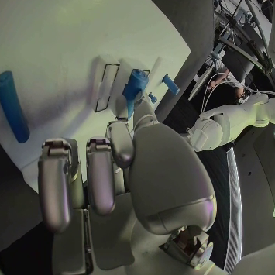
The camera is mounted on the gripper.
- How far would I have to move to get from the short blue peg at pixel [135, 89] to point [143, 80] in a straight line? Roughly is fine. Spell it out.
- thirteen millimetres
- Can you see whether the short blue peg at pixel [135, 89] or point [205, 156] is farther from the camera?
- point [205, 156]
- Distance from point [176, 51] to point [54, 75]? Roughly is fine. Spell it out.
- two hundred nineteen millimetres
